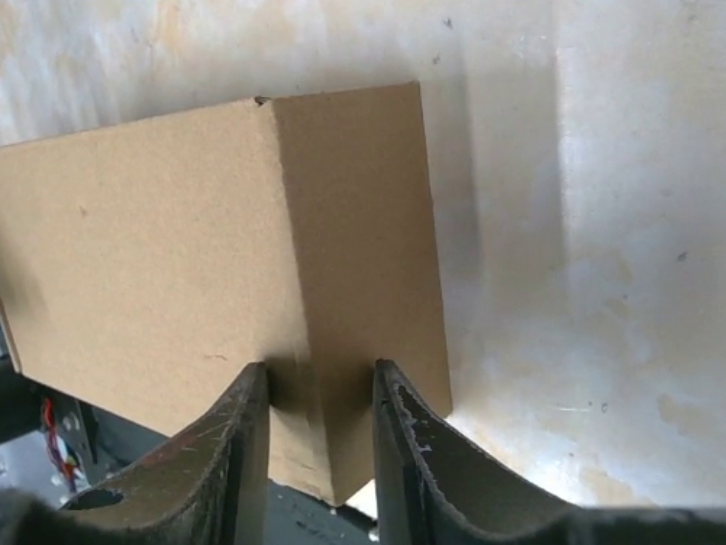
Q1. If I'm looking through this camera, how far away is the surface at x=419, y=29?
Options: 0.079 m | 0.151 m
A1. 0.151 m

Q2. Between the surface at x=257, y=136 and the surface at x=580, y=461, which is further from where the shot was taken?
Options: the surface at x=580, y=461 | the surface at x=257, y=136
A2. the surface at x=580, y=461

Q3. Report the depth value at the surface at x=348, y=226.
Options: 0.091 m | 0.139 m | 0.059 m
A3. 0.139 m

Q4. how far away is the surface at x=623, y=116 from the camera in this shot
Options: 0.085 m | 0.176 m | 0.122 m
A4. 0.122 m

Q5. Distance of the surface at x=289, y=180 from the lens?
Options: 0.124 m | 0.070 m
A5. 0.124 m

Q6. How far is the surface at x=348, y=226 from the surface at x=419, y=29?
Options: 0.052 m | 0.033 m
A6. 0.052 m

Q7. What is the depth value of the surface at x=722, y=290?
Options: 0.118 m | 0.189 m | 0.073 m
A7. 0.118 m

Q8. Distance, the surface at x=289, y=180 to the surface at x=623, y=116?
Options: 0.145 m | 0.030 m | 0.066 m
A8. 0.066 m

